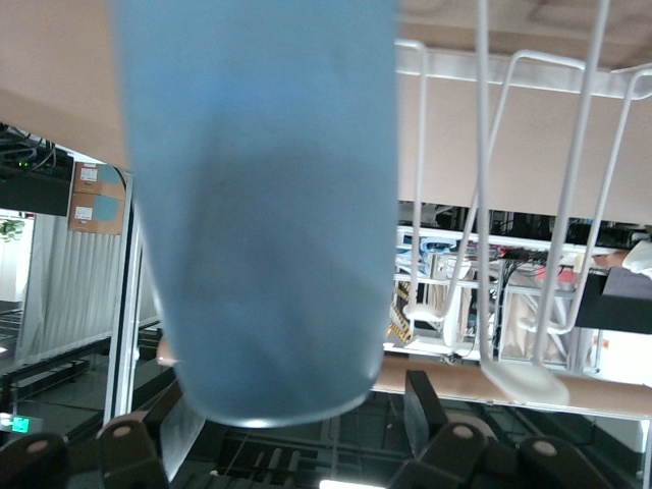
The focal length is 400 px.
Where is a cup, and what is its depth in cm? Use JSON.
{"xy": [259, 203], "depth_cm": 9.9}
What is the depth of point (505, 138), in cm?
36.7
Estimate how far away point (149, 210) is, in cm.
10.0
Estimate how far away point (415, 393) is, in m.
0.135
